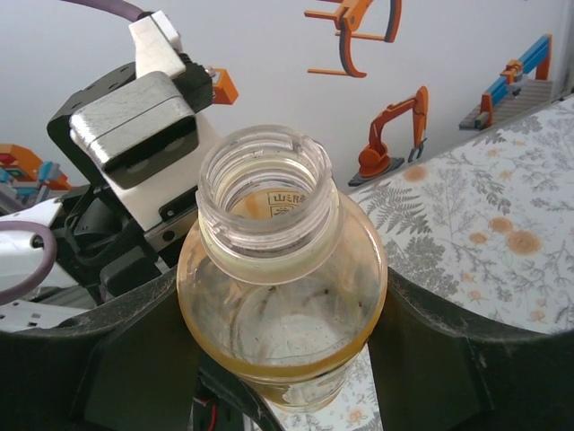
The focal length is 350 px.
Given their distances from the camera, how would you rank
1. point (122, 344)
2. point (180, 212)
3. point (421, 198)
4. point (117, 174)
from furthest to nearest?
point (421, 198) → point (180, 212) → point (117, 174) → point (122, 344)

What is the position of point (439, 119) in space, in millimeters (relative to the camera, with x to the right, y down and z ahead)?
(294, -184, 687)

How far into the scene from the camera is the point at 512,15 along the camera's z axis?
0.579 meters

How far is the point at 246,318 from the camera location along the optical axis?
9.7 centimetres

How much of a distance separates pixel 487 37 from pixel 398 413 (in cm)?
68.6

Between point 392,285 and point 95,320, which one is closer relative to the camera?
point 95,320

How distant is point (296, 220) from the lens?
79 millimetres

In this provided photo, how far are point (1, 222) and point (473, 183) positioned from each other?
2.021 feet

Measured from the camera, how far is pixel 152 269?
0.160 metres

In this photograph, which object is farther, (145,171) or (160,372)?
(145,171)

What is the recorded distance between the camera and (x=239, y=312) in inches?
3.83

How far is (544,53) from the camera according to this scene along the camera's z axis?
2.093ft

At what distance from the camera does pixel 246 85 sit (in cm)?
56.4

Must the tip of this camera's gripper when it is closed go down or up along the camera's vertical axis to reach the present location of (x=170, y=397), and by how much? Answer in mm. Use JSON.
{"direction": "down", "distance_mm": 31}

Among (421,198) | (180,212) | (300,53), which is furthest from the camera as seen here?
(421,198)

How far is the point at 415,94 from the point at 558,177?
0.865 feet

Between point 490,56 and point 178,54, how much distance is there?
0.652m

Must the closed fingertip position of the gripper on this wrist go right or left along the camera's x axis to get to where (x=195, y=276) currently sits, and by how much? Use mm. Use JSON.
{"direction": "left", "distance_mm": 25}

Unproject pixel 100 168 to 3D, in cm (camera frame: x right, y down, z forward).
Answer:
(-7.2, -1.7, 13.3)

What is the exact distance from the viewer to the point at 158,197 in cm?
16.9

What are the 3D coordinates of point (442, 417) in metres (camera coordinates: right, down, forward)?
(0.031, 0.041, 0.071)

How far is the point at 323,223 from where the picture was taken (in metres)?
0.085

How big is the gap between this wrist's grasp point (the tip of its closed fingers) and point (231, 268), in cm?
6.3

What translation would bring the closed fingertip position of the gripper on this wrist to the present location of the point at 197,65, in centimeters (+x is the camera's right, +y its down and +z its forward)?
(-3.7, -8.3, 0.1)

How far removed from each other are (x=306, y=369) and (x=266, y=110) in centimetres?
55.0

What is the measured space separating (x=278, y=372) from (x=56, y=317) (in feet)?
1.260

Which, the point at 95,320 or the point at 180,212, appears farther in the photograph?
the point at 180,212
